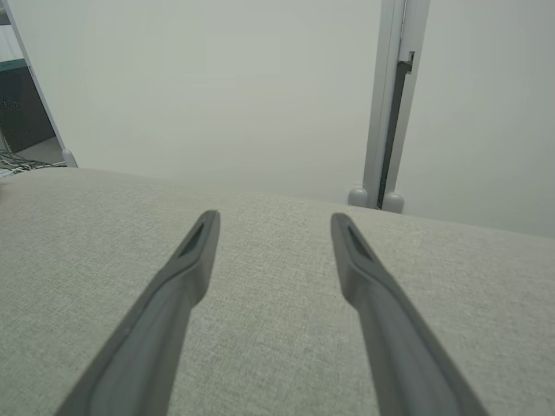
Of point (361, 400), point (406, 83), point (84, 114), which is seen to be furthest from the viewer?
point (84, 114)

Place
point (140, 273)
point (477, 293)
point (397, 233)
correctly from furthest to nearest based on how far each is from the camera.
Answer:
point (397, 233) > point (140, 273) > point (477, 293)

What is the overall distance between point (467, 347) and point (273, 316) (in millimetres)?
117

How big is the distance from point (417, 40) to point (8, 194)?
65.1 centimetres

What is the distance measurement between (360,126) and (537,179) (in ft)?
1.02

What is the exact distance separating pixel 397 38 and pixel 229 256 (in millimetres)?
441

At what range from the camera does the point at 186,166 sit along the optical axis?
761mm

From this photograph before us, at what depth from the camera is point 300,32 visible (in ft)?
1.59

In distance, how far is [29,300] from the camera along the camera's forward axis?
0.20 meters

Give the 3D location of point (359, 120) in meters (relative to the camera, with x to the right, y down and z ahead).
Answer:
(0.154, -0.165, 0.525)

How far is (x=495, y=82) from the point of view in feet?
1.37

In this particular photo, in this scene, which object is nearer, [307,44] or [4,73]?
[307,44]

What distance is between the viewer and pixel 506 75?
40.6 centimetres

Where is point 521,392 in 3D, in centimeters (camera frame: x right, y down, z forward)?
(12.7, 9.6, 13.9)

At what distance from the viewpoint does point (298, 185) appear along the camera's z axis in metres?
0.65

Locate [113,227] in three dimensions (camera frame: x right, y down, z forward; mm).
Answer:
(-169, 20, 289)

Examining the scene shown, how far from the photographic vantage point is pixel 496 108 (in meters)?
0.43

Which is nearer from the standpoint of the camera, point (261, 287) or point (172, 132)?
point (261, 287)

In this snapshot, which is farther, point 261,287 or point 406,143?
point 406,143

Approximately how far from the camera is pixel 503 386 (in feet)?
0.47

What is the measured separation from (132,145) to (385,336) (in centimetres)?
88.6

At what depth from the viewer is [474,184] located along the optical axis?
50.4 cm

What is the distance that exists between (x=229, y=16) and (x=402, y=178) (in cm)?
45.2
